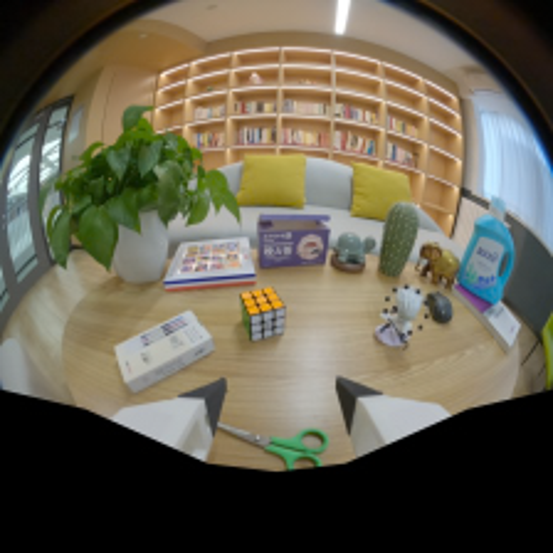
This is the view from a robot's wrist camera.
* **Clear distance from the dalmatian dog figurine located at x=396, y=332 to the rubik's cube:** 0.145 metres
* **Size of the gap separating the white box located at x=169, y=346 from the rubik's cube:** 0.049 metres
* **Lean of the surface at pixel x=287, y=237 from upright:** 1°
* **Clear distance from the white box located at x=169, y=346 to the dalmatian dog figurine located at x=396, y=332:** 0.247 metres
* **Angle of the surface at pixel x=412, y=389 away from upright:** 90°
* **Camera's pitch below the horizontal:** 32°
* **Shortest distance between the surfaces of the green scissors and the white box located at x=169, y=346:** 0.096 metres
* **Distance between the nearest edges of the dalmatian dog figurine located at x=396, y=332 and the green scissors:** 0.182 metres
